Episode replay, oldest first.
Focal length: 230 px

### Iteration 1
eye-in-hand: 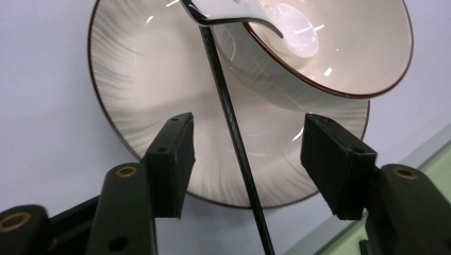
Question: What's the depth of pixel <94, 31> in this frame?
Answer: 119mm


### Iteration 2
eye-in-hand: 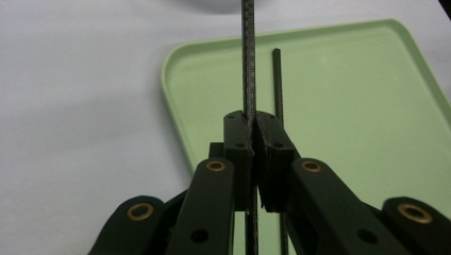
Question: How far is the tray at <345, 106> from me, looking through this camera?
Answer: 251mm

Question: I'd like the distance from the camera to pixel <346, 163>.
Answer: 228mm

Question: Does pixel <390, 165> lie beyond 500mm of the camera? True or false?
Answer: false

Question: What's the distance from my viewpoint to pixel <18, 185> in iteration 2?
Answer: 129mm

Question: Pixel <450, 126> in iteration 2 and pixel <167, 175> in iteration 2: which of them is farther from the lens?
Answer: pixel <450, 126> in iteration 2

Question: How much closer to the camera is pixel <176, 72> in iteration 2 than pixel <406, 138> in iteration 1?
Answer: 30mm

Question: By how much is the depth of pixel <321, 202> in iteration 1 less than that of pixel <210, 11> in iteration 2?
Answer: 50mm

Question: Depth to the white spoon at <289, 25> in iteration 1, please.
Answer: 158mm

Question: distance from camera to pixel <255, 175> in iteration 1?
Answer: 148mm

